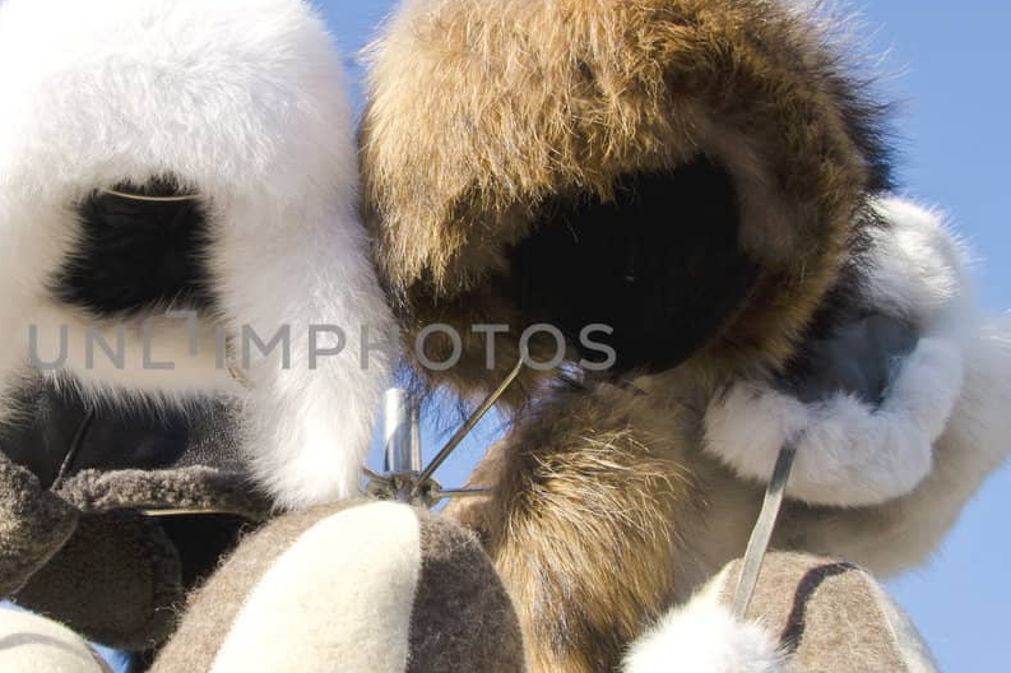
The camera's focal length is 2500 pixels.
the brown fur hat at x=618, y=133 depth from viewpoint: 4.4 feet
point x=495, y=94–the brown fur hat at x=618, y=133 distance: 0.2 feet
point x=495, y=94 observed depth: 4.4 feet
depth of point x=555, y=128: 4.4 feet
range to point x=546, y=82: 4.4 feet
measured distance point x=546, y=82 to point x=815, y=369: 1.0 feet
camera range to point x=815, y=369: 5.0 feet
